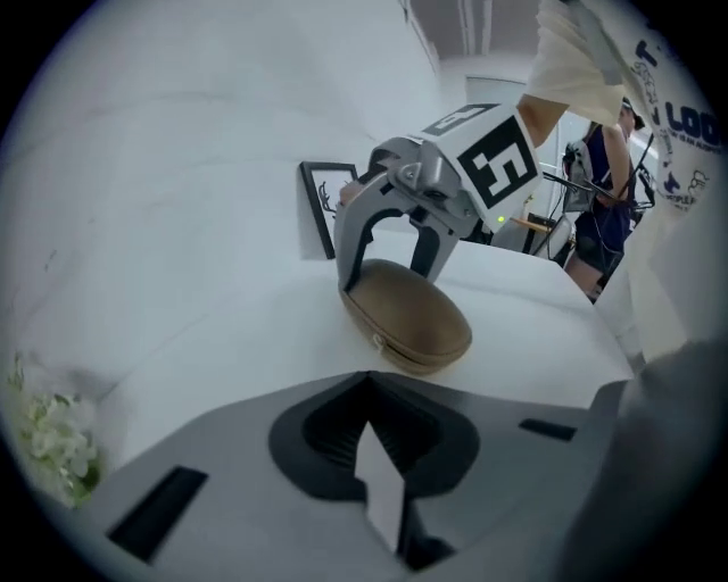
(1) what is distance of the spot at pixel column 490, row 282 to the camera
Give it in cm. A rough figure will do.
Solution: That's 26 centimeters.
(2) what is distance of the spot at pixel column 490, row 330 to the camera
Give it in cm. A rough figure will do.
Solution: That's 17 centimeters.
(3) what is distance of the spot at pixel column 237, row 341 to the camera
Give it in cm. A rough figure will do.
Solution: That's 17 centimeters.
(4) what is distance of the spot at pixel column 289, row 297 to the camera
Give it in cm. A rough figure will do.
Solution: That's 24 centimeters.
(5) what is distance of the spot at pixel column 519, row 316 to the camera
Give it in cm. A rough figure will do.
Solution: That's 19 centimeters.
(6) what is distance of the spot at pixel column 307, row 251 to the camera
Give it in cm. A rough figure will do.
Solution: That's 36 centimeters.
